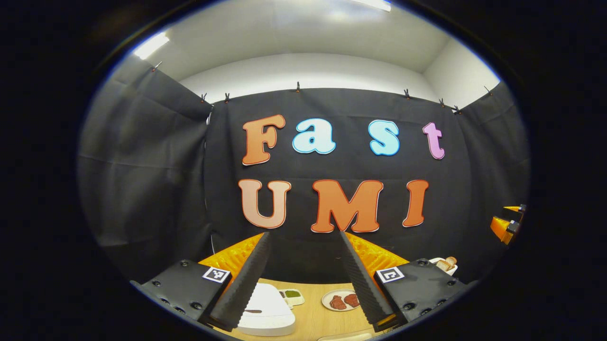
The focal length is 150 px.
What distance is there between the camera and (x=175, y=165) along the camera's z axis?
0.635m

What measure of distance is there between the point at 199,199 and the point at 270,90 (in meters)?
0.979

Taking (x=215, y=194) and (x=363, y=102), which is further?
(x=215, y=194)

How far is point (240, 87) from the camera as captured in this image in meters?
0.968

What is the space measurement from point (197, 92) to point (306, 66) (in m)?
1.061

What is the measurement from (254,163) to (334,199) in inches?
19.56

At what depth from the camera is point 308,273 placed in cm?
67.5

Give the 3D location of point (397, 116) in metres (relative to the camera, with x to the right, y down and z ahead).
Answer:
(0.507, -0.344, 0.656)

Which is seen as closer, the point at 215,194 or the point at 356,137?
the point at 356,137

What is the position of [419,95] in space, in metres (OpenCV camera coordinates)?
(0.798, -0.602, 0.681)

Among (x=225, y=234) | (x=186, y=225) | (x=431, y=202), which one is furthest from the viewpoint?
(x=225, y=234)

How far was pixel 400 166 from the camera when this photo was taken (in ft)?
2.057

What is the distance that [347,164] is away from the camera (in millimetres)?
688

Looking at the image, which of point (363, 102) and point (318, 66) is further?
point (318, 66)

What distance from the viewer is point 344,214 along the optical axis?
0.659m

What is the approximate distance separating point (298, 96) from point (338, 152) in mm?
484

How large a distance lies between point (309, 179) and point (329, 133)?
0.280 metres

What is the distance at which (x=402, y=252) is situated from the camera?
1.756 feet

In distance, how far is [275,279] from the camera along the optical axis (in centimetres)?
71.4

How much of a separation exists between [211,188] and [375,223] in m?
1.016

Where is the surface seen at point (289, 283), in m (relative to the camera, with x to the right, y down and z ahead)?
(-0.082, 0.758, 0.666)

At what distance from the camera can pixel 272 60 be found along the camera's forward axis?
0.946 m

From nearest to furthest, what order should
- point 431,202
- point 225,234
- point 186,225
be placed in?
point 431,202 < point 186,225 < point 225,234
